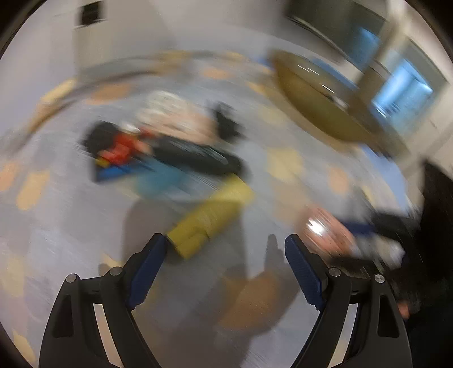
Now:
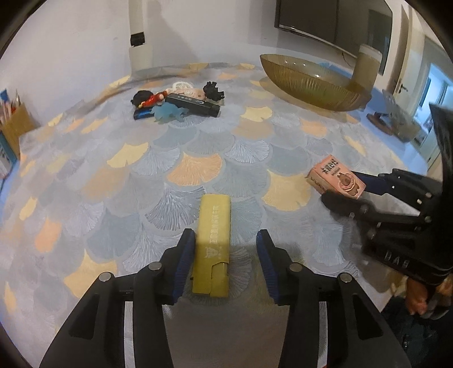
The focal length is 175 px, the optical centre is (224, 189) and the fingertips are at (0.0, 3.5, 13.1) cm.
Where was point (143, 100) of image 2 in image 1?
[107, 145]
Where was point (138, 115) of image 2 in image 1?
[100, 175]
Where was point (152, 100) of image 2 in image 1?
[124, 150]
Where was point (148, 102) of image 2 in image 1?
[118, 152]
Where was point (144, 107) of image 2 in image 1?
[111, 161]
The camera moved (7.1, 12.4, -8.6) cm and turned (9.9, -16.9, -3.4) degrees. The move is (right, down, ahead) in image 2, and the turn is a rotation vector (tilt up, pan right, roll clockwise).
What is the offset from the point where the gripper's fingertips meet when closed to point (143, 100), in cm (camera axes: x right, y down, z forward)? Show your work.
Match in image 1: (107, 145)
Lens distortion: too large to triangulate
Depth ≈ 22.3 cm
Right of the camera ≈ -12.5 cm
Down from the camera ≈ -13.7 cm
Offset = (right, down, depth) − fingertips = (-12.5, -13.7, 22.3) − (0.0, 3.5, 13.1) = (-12.5, -17.2, 9.2) cm
Is that point where the fingertips would close? no
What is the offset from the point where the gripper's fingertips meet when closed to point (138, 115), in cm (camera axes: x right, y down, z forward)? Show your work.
Match in image 1: (100, 175)
Lens distortion: too large to triangulate
Depth ≈ 23.0 cm
Right of the camera ≈ -13.4 cm
Down from the camera ≈ -11.4 cm
Offset = (right, down, depth) − fingertips = (-13.4, -11.4, 23.0) − (0.0, 3.5, 13.1) = (-13.4, -14.9, 9.9) cm
Is that point where the fingertips would close? no
